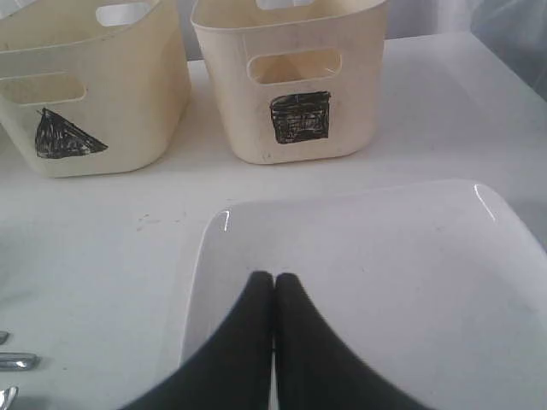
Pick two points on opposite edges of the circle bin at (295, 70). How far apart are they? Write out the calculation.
Actual span ≈ 15.8 cm
Edge pixels: (213, 82), (379, 82)
Span in the image = 379 − 213 = 166 px
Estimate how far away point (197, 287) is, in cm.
33.4
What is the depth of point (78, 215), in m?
0.438
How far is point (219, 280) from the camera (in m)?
0.343
